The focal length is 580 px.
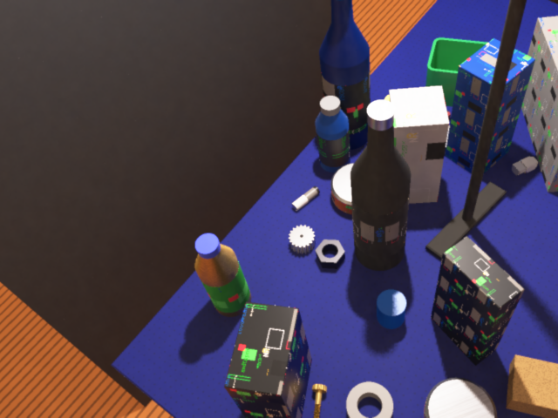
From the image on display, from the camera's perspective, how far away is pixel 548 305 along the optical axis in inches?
30.96

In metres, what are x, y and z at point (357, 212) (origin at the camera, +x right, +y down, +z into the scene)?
(0.103, 0.005, 0.758)

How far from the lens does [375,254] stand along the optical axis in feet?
2.67

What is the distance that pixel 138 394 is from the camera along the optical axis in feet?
5.13

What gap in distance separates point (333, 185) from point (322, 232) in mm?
78

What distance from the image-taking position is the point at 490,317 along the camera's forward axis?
63.7 centimetres

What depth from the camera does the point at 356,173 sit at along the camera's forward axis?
70.9 centimetres

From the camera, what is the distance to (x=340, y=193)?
89.9 centimetres

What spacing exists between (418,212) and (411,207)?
14mm

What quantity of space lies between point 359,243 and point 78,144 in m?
0.52

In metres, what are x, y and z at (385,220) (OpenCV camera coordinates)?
(0.138, 0.015, 0.741)

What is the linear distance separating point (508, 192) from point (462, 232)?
0.12m

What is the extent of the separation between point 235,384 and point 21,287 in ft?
1.99

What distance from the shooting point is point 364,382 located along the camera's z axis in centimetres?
74.3

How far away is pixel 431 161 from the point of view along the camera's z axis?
0.82 metres

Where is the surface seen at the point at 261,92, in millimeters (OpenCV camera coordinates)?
(-43, -279, 1382)

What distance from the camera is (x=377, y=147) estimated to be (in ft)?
2.16

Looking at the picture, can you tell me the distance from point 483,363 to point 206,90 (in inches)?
30.42
